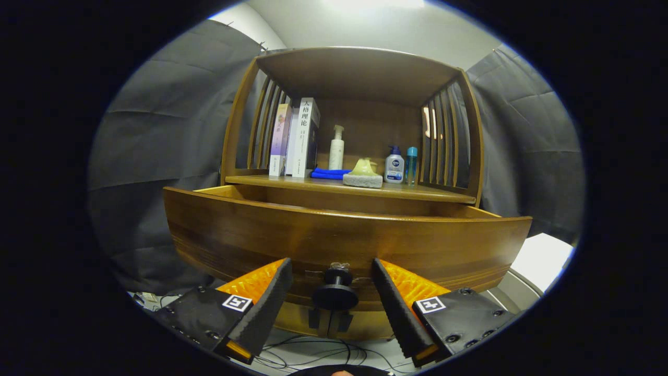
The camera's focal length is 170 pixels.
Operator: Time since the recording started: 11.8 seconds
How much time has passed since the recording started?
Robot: 11.8 seconds have passed since the recording started.
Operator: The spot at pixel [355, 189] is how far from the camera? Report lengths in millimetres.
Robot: 293 millimeters.
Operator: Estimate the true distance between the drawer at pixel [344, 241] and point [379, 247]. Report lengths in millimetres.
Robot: 31 millimeters.
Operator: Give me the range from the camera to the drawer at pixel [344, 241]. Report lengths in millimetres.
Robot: 138 millimeters.
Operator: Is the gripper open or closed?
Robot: Open
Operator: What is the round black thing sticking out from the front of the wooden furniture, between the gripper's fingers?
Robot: A knob
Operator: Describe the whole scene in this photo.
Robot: A fisheye view shows a gripper with two orange and black fingers in front of a brown wooden cabinet whose wide drawer is pulled out. On the shelf above are books, bottles, a blue item and a tissue pack. Dark grey fabric hangs on both sides, and cables lie on the floor below.
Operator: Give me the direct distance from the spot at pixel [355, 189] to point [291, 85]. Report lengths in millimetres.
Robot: 508 millimeters.
